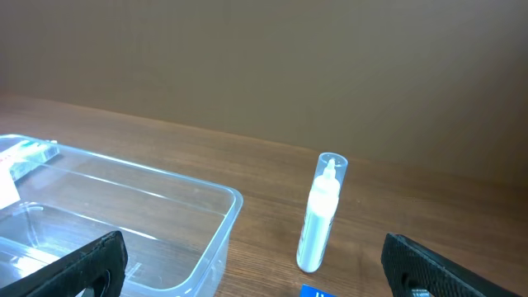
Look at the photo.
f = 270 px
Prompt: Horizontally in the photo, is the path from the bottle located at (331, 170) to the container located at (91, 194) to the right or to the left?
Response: left

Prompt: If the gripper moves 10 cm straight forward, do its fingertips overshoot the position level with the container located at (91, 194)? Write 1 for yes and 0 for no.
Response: 0

